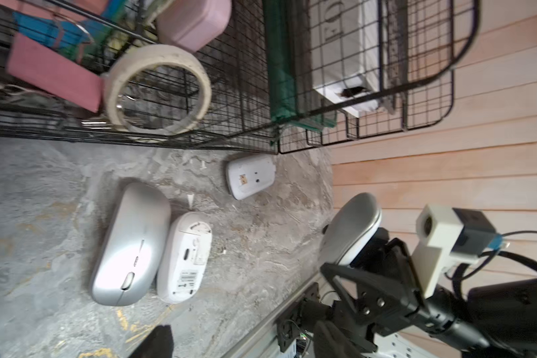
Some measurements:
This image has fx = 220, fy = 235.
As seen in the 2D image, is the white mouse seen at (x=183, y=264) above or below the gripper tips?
Above
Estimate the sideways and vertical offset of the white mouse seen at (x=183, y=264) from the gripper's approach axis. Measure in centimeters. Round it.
6 centimeters left and 7 centimeters down
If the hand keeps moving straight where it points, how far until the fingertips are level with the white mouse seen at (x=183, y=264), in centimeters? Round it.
About 13 centimeters
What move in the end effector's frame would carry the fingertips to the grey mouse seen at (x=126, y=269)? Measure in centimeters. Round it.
11 centimeters left, 5 centimeters down and 9 centimeters forward
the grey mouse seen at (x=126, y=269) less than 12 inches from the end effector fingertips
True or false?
True
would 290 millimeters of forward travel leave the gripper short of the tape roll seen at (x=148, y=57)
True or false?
False
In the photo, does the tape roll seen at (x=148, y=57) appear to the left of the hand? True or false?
True
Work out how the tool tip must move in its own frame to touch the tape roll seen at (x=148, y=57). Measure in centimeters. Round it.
7 centimeters left, 10 centimeters up and 12 centimeters forward
